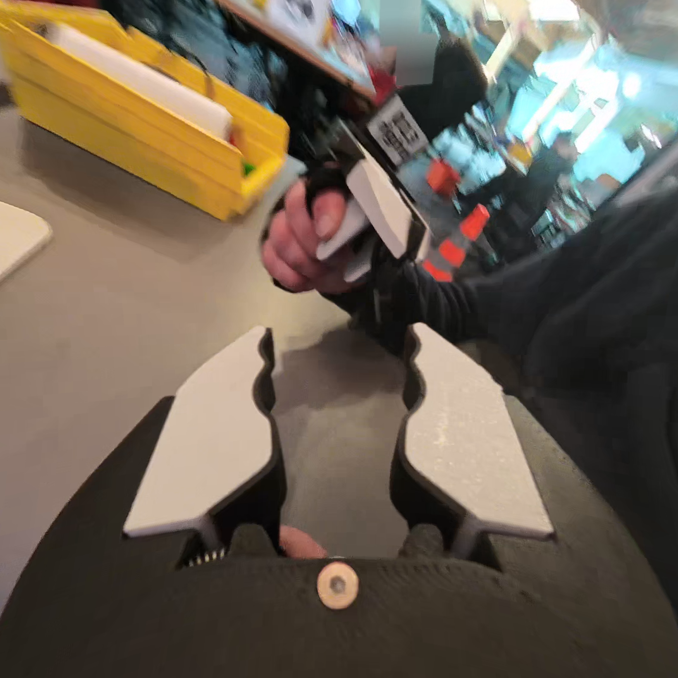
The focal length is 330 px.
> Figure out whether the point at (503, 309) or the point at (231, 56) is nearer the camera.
point at (503, 309)
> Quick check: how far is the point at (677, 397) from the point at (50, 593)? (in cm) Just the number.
37.1
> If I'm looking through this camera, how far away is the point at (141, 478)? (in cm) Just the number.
6.7
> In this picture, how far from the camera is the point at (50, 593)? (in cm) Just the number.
5.0
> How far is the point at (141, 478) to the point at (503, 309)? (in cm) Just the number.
45.9
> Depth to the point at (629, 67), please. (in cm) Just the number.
439.6
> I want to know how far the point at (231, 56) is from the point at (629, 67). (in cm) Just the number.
494.6
